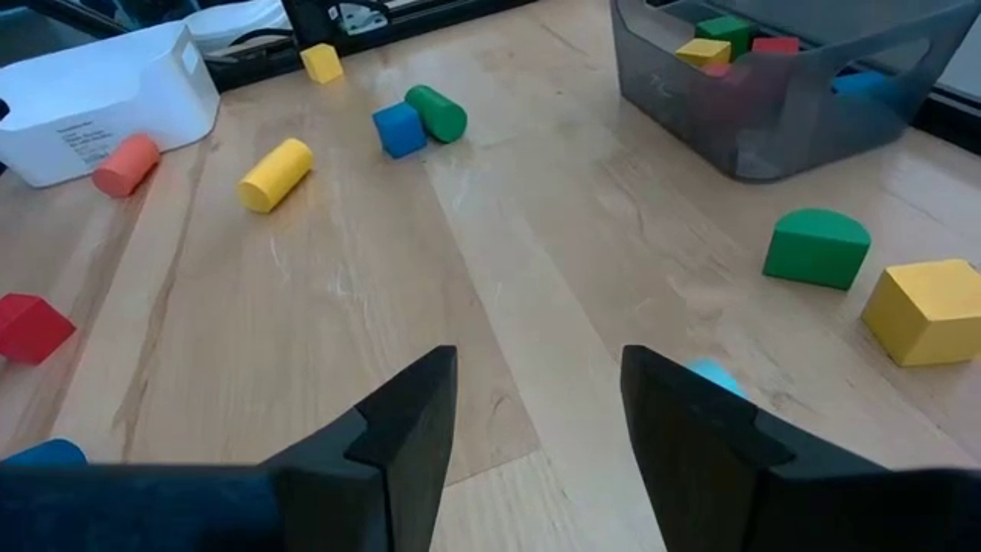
> Swinging the camera to the right, is the green half-round lost from view later or earlier than the middle of the current shot?
later
> Which half of the photo, right or left, would you crop off to keep the yellow cube at column 928, row 312?
left
